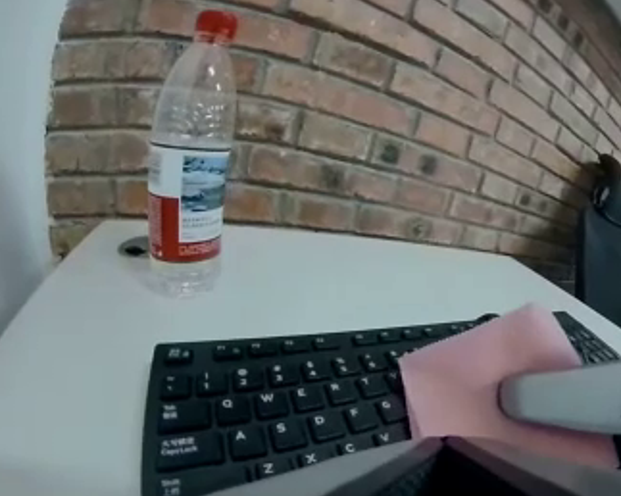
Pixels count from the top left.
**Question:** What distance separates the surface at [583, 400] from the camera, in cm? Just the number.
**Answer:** 7.1

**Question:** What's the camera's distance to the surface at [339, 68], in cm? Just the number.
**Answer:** 41.5

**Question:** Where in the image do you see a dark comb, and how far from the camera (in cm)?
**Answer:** Not in frame.

